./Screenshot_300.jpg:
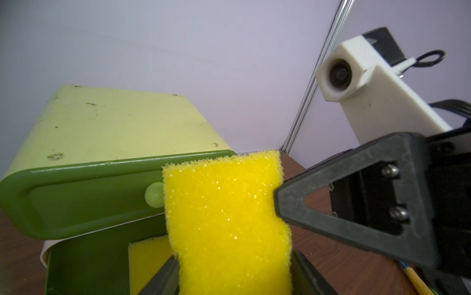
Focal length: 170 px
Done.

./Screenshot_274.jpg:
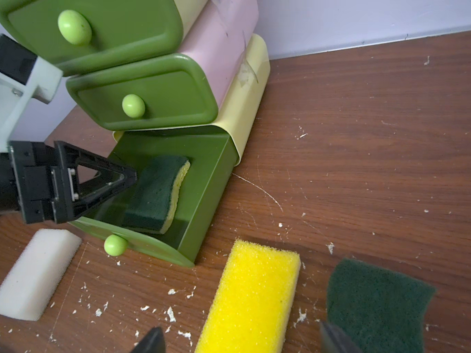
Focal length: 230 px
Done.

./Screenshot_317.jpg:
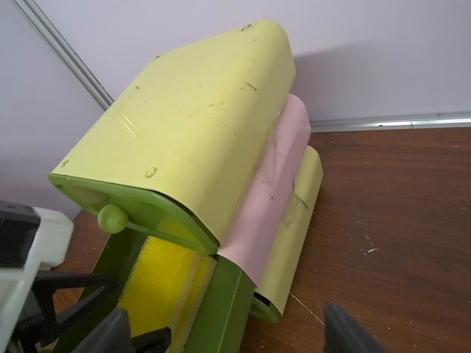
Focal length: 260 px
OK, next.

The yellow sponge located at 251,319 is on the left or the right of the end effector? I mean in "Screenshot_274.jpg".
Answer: Right
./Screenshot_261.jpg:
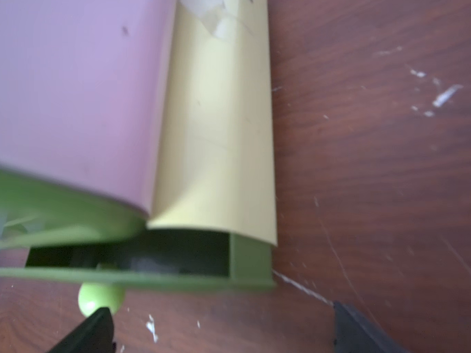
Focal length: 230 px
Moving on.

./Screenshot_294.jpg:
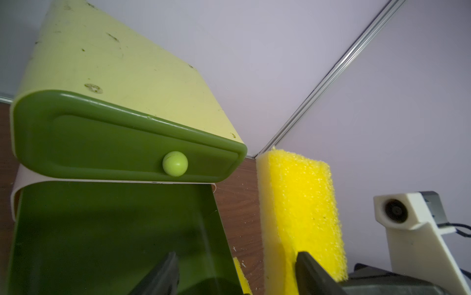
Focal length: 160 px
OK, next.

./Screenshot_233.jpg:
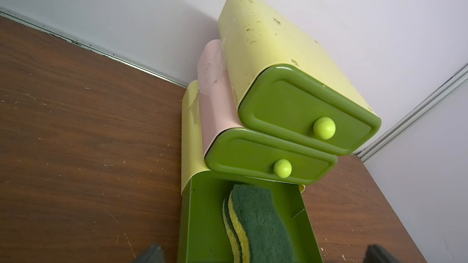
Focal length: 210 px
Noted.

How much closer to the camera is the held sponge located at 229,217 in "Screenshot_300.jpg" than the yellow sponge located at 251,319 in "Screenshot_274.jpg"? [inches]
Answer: 5.2 inches
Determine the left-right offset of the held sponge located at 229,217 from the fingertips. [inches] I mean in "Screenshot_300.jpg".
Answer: Left: 0.1 inches
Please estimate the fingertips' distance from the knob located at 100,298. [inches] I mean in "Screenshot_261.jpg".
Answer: 3.1 inches
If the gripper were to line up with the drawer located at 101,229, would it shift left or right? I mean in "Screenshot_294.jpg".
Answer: Left
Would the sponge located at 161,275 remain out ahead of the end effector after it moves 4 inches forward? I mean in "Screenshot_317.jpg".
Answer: Yes
